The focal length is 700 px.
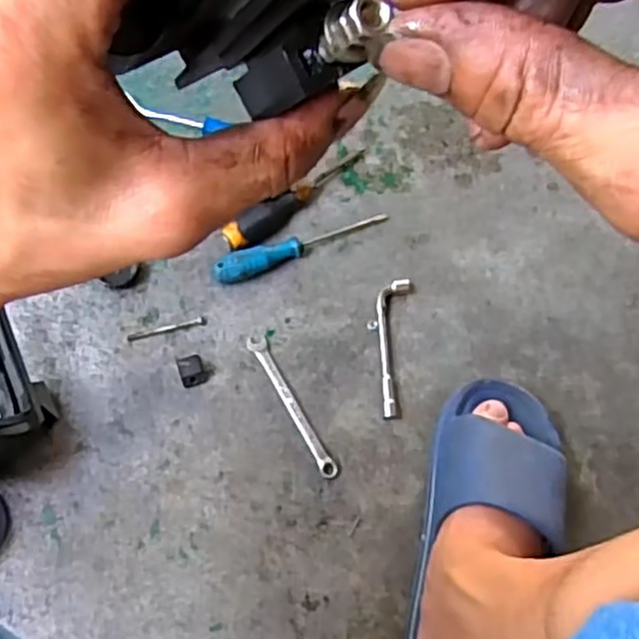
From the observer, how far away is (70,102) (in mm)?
146

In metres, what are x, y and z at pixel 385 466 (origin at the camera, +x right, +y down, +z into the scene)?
(0.062, 0.139, 0.671)

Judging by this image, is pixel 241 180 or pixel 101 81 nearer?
pixel 101 81

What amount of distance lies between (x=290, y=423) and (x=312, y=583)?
0.14 metres

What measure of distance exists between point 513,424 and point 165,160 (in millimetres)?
564

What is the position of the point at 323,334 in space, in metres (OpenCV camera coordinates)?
(0.004, 0.016, 0.710)

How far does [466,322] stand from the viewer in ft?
2.39

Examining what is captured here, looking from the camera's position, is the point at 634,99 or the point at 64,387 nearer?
the point at 634,99

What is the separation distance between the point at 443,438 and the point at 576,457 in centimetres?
13.7

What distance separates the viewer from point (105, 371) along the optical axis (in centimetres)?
67.9

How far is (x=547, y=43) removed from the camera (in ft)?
0.45

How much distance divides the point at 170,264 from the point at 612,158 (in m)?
0.62

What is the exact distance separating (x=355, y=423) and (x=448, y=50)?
0.56 m

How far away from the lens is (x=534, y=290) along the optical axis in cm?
74.7

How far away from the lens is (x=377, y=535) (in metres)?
0.65

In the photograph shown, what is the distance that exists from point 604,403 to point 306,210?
0.36 metres

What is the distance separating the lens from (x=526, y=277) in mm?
748

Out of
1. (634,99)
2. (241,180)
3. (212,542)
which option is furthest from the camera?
(212,542)

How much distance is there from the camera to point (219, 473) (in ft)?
2.14

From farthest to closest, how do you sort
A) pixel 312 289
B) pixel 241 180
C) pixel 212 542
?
pixel 312 289
pixel 212 542
pixel 241 180

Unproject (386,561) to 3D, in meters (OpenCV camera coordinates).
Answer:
(0.060, 0.216, 0.639)

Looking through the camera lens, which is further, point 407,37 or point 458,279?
point 458,279

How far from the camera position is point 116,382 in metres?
0.68
